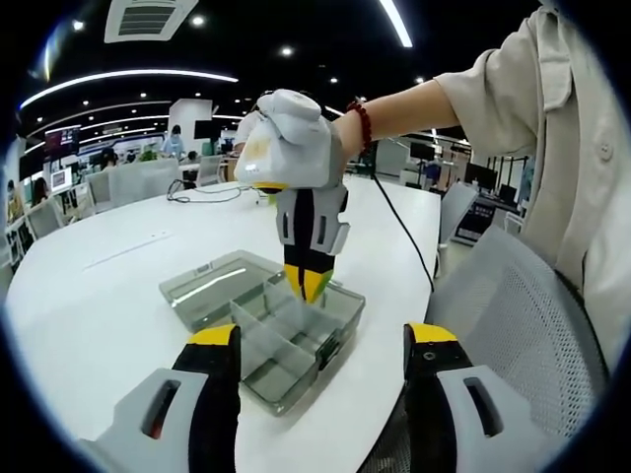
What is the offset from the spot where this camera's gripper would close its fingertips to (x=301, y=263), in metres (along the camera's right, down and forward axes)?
(-0.023, -0.029, 0.097)

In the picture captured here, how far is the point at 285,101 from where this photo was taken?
0.11m

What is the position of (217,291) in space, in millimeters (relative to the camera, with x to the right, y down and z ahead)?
(-138, 75, 246)

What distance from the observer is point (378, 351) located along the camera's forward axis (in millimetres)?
210

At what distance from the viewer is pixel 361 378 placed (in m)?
0.17

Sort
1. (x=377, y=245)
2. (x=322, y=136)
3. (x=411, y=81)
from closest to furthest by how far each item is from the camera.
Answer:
(x=322, y=136)
(x=377, y=245)
(x=411, y=81)

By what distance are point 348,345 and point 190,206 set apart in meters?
0.75

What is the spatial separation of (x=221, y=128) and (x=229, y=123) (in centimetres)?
214.4

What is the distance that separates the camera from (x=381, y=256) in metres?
0.43

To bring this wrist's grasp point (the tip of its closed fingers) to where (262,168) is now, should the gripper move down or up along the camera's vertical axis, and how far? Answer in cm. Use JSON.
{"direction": "up", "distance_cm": 10.4}

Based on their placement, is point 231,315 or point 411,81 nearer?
point 231,315

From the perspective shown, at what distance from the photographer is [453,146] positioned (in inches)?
175.80

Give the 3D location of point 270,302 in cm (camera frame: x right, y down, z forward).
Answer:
(-6.3, 8.5, 25.0)

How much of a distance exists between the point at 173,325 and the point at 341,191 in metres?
0.26

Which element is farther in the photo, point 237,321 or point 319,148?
point 237,321

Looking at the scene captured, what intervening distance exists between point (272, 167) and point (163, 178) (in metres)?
1.14

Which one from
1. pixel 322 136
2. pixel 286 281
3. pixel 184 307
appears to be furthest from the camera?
pixel 286 281

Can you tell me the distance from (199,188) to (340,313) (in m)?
1.09

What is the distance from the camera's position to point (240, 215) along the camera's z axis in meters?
0.61

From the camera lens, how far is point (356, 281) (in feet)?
1.14

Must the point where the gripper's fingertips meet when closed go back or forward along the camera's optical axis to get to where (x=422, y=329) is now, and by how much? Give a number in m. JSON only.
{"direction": "back", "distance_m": 0.022}

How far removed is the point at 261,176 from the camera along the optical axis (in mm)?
137

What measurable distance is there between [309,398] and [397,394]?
89 mm

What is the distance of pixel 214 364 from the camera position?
6.6 centimetres

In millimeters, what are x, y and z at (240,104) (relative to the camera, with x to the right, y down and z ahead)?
(-2349, -3816, 4876)

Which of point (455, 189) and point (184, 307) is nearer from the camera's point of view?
point (184, 307)

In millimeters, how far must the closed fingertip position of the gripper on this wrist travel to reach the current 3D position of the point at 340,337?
81
